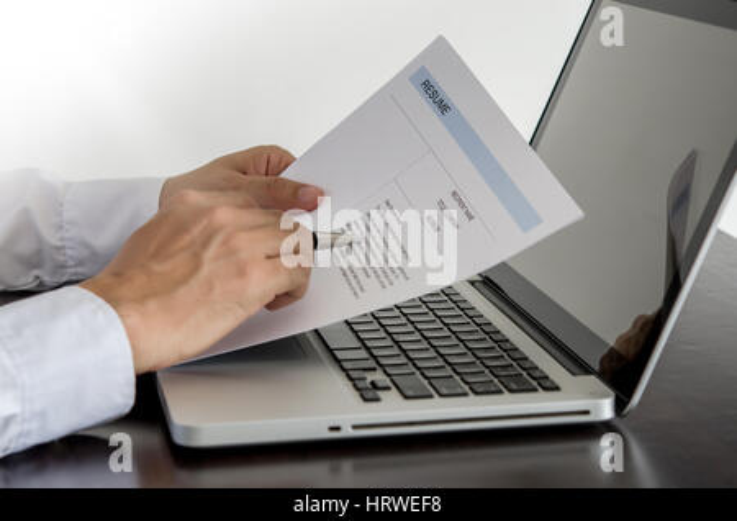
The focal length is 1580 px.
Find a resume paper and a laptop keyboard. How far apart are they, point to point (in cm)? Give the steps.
Resume paper: at (421, 171), depth: about 87.3 cm
Laptop keyboard: at (431, 351), depth: about 88.9 cm
Gap in the image plane: about 10.1 cm
Depth gap = 88.9 - 87.3 = 1.6 cm
Straight-line distance = sqrt(gap in the image plane^2 + depth gap^2) = sqrt(10.1^2 + 1.6^2) = 10.2 cm
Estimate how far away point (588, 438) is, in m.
0.830
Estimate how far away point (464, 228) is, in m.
0.835
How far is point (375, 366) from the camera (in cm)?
86.4
